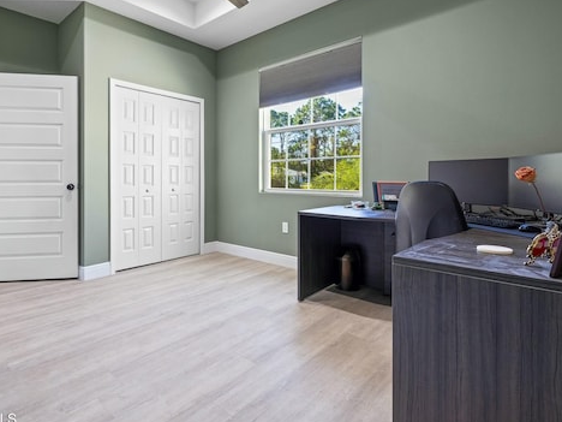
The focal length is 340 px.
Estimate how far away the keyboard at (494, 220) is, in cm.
210.9
